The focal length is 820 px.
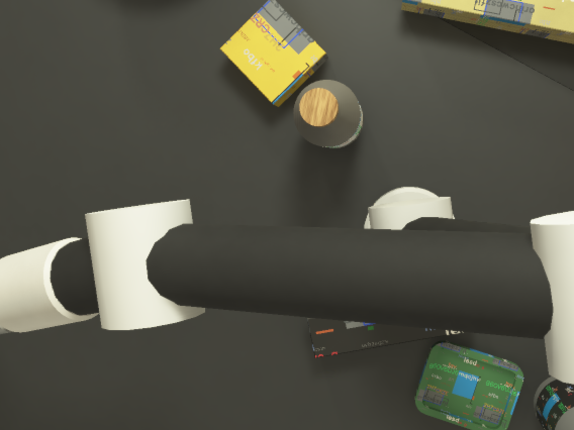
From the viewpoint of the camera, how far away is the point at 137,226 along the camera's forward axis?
531mm

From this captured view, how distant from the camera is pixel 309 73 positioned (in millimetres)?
848

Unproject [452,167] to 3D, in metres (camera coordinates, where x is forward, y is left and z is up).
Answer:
(0.859, -0.173, 0.050)

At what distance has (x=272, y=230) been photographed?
19.81 inches

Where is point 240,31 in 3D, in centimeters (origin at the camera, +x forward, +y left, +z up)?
(82.8, 4.8, 18.6)

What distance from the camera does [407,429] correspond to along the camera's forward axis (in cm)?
88.4

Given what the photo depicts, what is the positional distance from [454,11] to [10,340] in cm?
60.1

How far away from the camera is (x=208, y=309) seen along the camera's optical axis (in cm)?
90.0

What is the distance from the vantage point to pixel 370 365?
2.901 ft

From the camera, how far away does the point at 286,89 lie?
0.826 metres

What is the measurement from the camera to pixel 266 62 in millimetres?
827

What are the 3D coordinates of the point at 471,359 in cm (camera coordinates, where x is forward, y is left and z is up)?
(86.8, -19.5, -15.3)

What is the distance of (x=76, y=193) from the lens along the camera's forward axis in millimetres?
908
